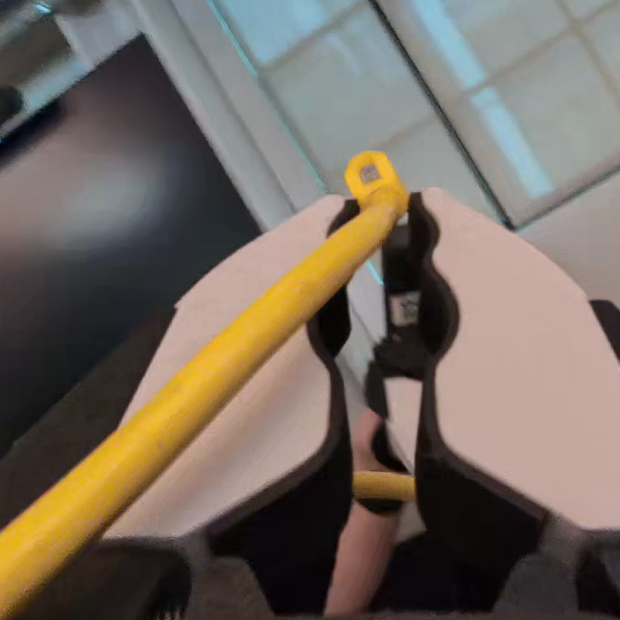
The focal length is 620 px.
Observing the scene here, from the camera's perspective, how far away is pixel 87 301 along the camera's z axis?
6.048 feet

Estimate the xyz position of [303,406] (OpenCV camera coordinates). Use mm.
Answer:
(0, 11, 81)

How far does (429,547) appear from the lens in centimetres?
63.4

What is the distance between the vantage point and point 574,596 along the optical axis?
6.1 centimetres

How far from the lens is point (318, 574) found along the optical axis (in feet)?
1.721

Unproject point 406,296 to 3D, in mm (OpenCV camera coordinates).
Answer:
(69, -12, 428)

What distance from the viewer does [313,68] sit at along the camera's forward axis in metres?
3.104

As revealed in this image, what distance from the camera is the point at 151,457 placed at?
71 millimetres

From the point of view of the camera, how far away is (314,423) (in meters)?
0.079

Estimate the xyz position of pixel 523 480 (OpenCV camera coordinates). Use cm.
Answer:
(2.4, 1.8, 6.9)

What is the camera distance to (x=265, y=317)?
0.092 metres

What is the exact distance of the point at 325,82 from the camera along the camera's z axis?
3102 mm
